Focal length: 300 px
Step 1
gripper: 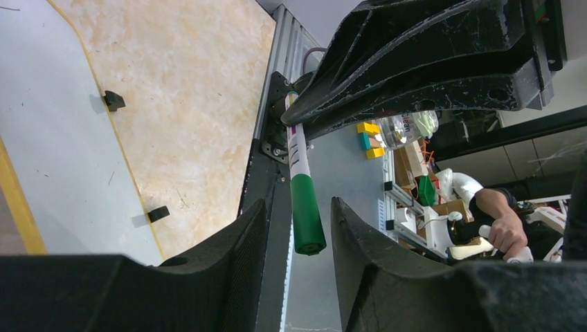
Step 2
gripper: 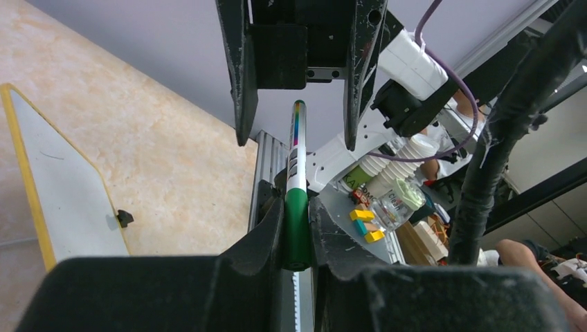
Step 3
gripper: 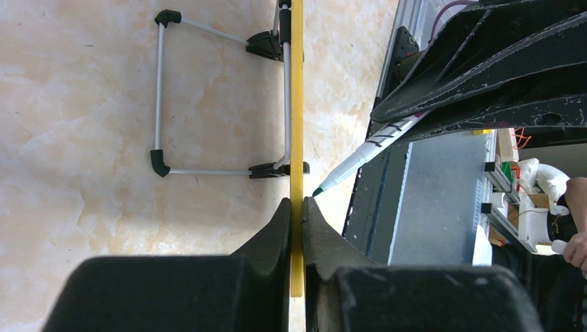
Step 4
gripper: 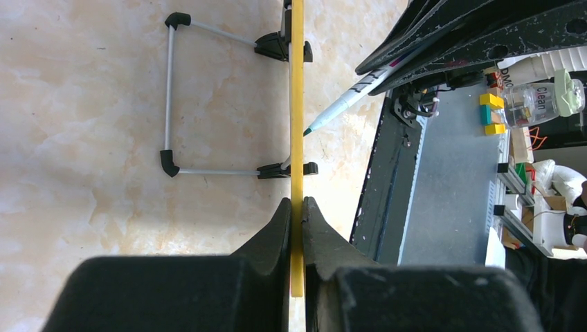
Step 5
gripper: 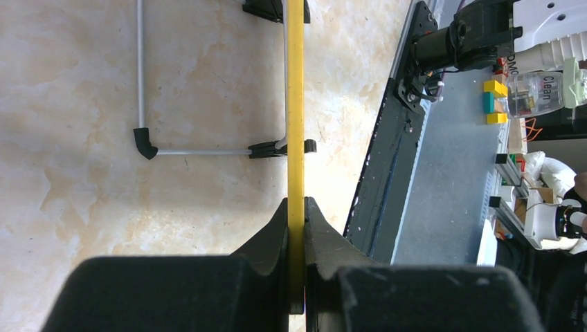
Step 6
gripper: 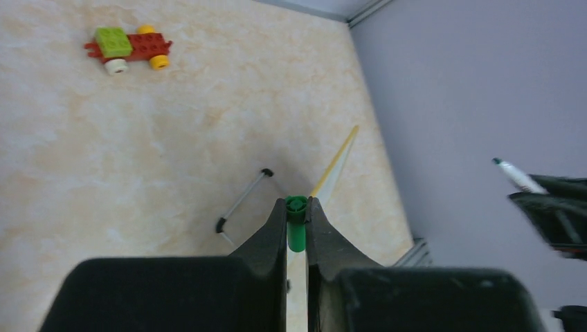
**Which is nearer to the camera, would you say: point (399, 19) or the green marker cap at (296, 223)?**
green marker cap at (296, 223)

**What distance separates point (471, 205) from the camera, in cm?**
82

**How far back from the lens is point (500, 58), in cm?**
71

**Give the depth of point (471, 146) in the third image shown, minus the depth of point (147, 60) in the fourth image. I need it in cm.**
52

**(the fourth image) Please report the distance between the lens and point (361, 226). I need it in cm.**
45

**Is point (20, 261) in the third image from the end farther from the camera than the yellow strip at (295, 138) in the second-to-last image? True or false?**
True.

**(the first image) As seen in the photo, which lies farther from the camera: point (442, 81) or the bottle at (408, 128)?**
bottle at (408, 128)

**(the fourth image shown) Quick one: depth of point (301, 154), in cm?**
14

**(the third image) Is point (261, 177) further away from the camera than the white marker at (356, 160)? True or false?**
True.

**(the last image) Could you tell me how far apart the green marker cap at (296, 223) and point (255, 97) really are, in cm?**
52

